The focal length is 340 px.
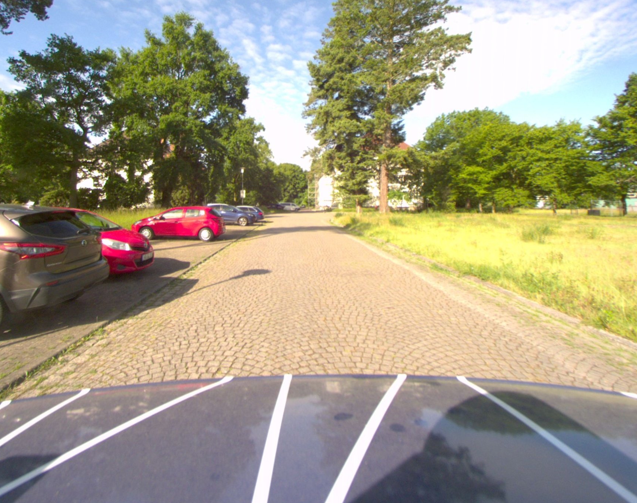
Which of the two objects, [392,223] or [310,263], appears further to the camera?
[392,223]

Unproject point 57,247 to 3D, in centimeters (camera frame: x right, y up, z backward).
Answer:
(-338, 5, -411)

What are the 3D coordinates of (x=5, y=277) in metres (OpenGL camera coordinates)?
(-3.53, -0.30, -3.56)

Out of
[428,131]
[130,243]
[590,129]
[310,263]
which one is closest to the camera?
[130,243]

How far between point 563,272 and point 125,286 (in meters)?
9.33

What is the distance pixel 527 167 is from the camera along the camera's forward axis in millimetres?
39557

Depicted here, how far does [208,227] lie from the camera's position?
13.7 metres

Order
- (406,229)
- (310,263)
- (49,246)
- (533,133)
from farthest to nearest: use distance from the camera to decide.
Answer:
1. (533,133)
2. (406,229)
3. (310,263)
4. (49,246)

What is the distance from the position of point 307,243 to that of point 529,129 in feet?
124

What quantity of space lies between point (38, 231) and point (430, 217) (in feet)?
78.3

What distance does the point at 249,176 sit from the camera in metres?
75.4

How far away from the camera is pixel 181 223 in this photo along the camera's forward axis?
13583 mm

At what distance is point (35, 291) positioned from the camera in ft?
12.3

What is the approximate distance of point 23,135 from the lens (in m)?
25.9

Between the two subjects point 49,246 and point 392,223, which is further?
point 392,223

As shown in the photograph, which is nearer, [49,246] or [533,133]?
[49,246]

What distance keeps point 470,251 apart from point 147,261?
9.22 meters

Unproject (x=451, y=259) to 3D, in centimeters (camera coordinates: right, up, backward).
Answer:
(348, -17, -948)

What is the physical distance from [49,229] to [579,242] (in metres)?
17.5

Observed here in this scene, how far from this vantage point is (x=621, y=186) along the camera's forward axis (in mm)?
29941

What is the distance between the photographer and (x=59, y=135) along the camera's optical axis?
80.0ft

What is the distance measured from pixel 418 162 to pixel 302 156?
14.6 metres

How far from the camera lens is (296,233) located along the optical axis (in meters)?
17.7
